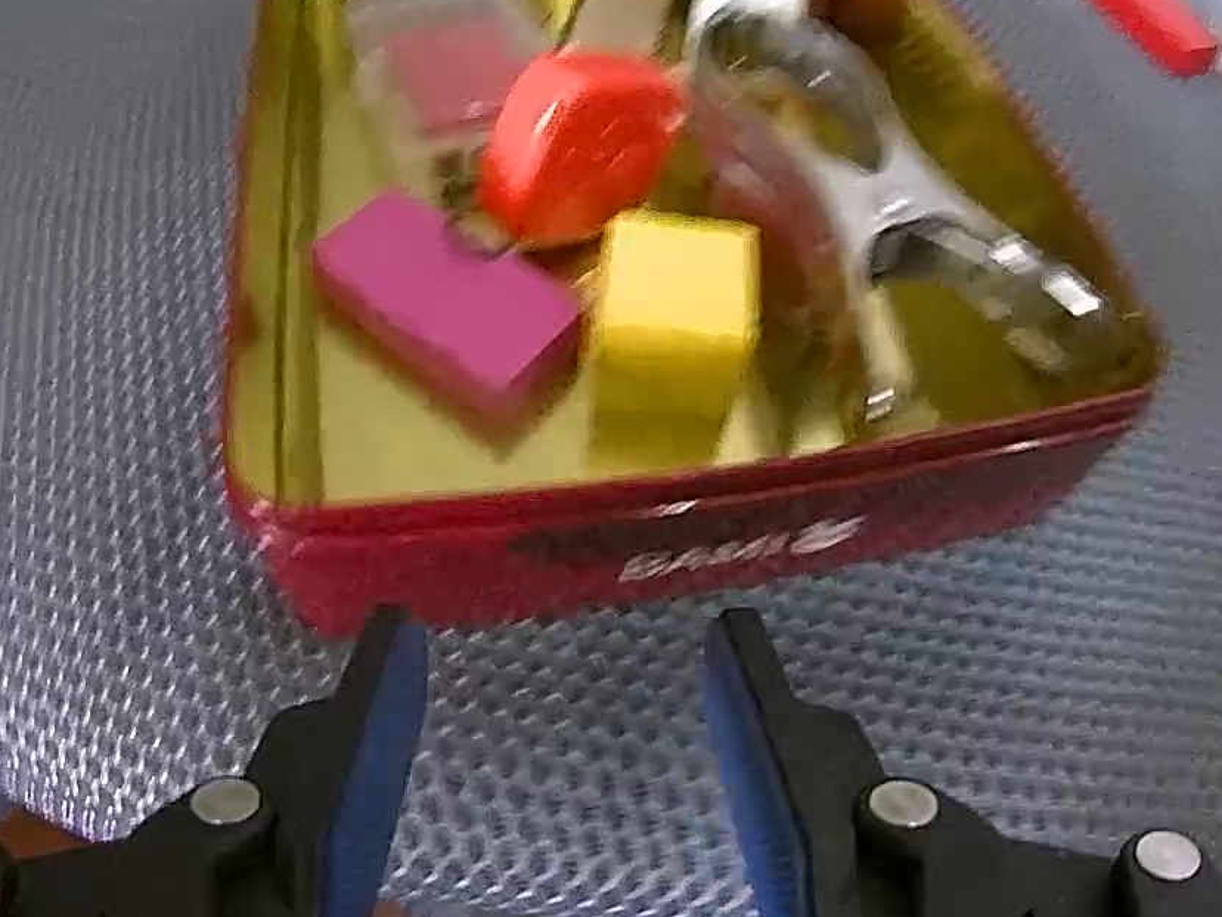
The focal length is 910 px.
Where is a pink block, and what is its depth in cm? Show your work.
Pixel: (474, 322)
Endpoints: (404, 365), (482, 248)
Span in the image = √((482 − 404)² + (365 − 248)²) = 141 px
Actual span ≈ 3.1 cm
Depth = focal length × actual span / span in the image = 910 × 3.1 / 141 = 20.0 cm
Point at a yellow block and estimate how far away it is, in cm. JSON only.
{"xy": [670, 343], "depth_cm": 17.5}
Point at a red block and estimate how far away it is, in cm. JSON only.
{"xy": [1147, 9], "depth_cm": 29.4}
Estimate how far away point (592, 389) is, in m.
0.199
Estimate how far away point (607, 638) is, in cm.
17.3
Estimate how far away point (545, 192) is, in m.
0.198
